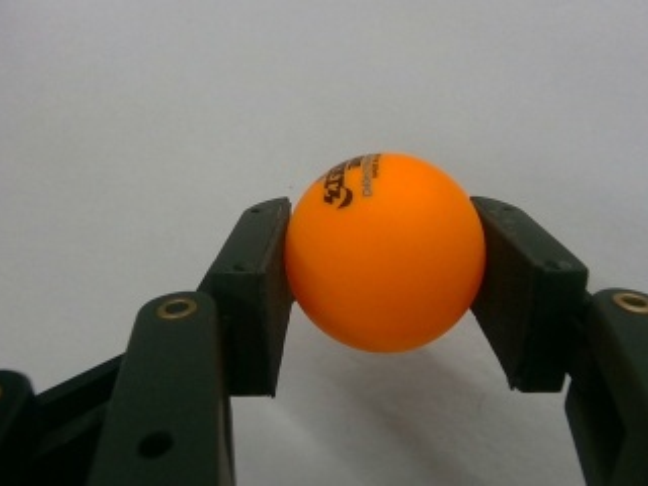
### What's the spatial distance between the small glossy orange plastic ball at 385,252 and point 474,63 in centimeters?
Around 15.6 cm.

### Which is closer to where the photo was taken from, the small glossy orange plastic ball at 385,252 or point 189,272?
The small glossy orange plastic ball at 385,252, I think.

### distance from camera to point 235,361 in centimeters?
The depth is 8.2 cm.

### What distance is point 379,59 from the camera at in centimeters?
It's 20.9 cm away.

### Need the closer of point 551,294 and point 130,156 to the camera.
I'd say point 551,294.

